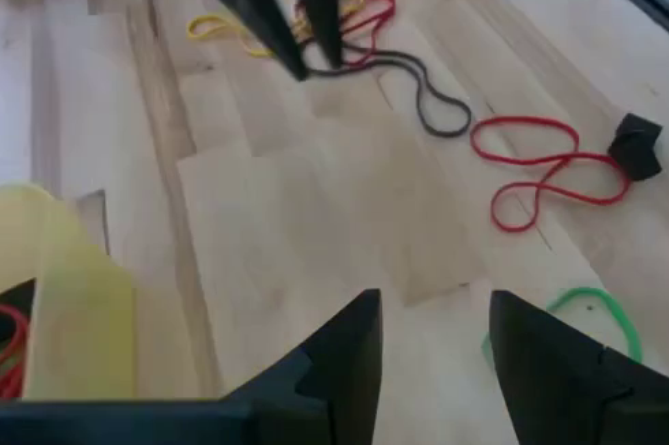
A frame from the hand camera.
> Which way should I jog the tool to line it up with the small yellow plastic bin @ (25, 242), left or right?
Left
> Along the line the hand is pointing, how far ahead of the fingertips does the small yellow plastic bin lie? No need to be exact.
About 9 cm
